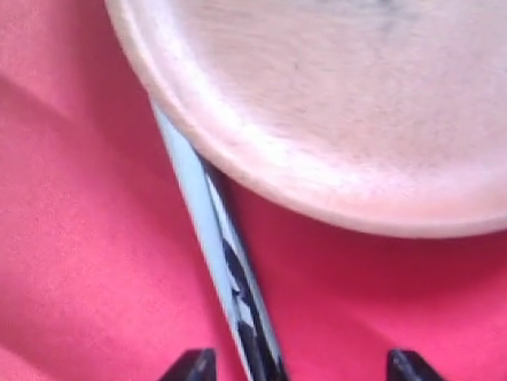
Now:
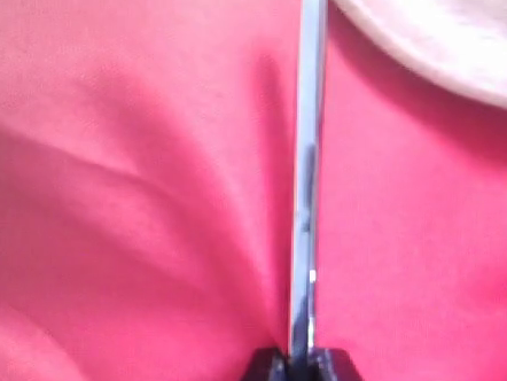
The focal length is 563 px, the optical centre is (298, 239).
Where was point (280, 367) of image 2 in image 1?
on the gripper
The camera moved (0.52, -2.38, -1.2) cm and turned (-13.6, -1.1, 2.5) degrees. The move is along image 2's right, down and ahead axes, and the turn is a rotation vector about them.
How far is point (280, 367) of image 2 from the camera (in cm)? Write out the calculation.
Same point in image 1: it moves with the camera, so can't triangulate
Depth ≈ 10.4 cm
